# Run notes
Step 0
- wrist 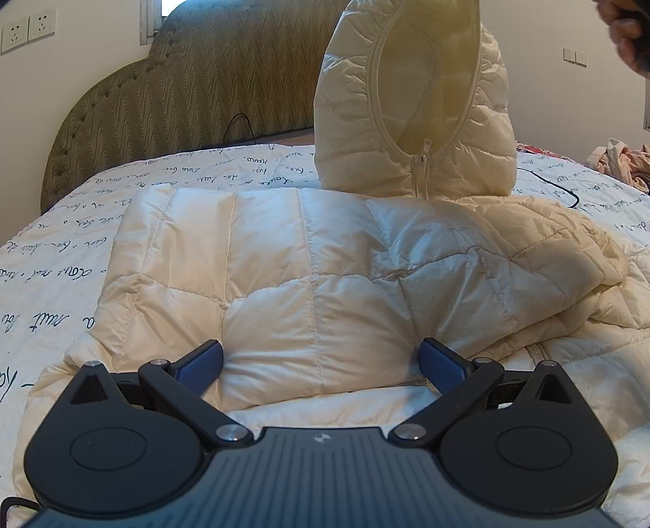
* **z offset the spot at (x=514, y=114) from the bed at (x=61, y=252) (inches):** 50
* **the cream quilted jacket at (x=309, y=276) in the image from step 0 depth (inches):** 6
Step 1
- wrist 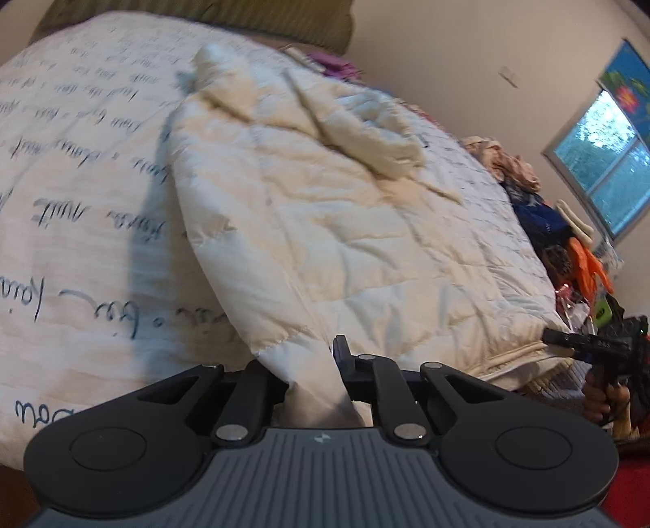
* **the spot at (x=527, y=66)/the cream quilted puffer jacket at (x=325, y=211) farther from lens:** spot at (x=527, y=66)
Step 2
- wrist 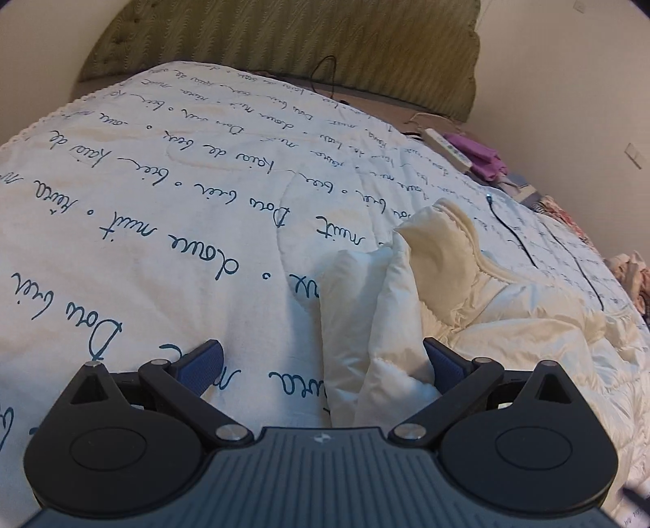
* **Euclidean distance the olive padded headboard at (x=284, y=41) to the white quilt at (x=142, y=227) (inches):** 30
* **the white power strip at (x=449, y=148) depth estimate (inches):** 32
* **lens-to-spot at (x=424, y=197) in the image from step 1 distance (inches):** 18
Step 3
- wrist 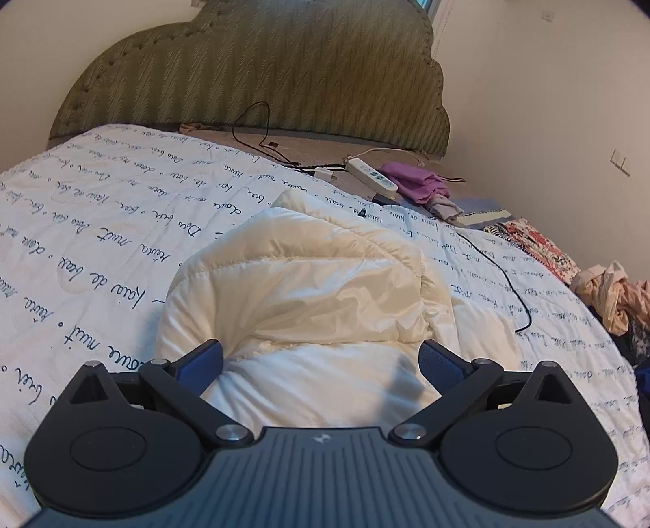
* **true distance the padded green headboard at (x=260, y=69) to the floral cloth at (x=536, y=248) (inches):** 48
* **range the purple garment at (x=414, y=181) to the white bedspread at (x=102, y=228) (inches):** 35
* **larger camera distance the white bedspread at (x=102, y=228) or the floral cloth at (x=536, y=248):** floral cloth
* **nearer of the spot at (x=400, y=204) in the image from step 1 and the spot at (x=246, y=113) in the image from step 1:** spot at (x=246, y=113) in the image from step 1
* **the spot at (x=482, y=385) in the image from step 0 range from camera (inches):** 3
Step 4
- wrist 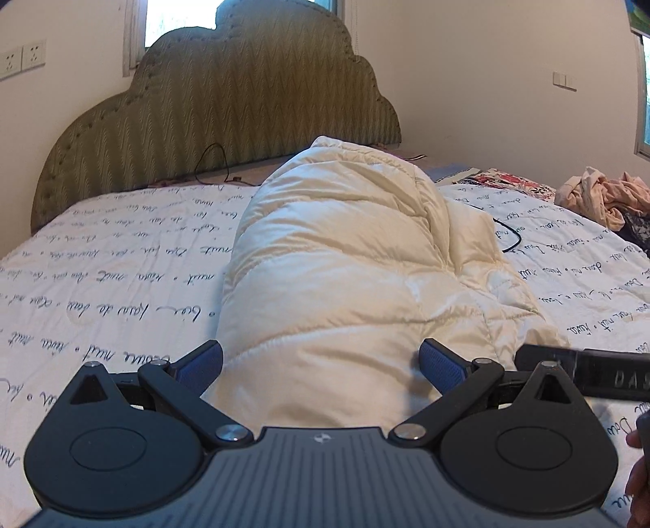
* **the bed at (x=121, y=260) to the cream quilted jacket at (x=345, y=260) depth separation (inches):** 8
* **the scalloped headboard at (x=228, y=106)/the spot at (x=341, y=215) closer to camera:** spot at (x=341, y=215)
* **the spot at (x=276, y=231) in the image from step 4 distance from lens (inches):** 8
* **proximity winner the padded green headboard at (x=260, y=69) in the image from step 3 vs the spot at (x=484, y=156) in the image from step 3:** padded green headboard at (x=260, y=69) in the image from step 3
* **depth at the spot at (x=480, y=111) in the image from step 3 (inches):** 67
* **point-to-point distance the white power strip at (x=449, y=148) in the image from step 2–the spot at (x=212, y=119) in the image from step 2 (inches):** 29
